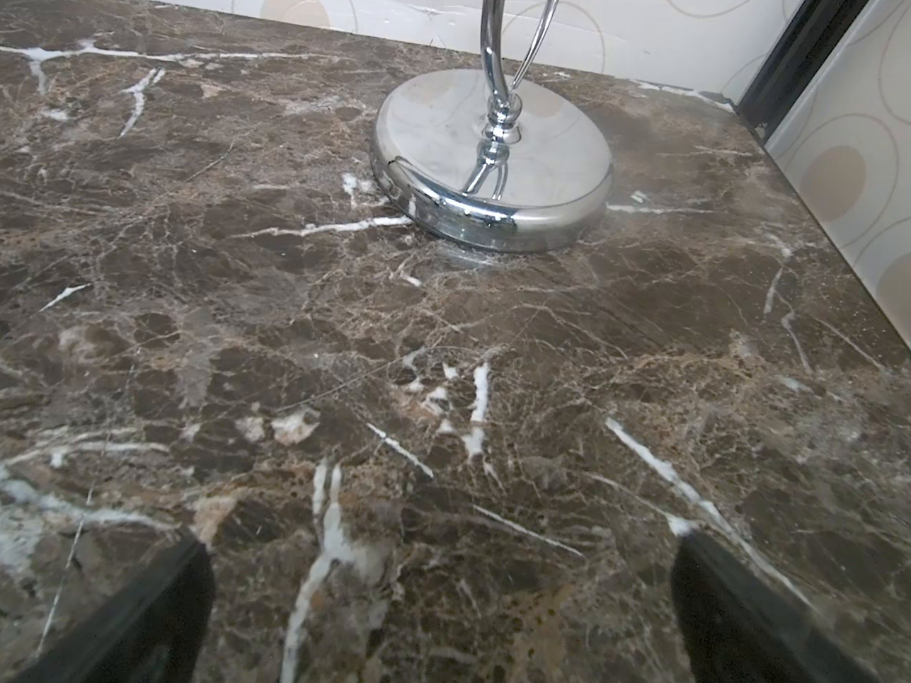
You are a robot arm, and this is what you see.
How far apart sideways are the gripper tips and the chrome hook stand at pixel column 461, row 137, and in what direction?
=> Right 0.8 centimeters.
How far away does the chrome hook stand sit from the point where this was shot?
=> 27.0 centimeters.
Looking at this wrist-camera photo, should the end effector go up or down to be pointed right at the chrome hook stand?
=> Up.
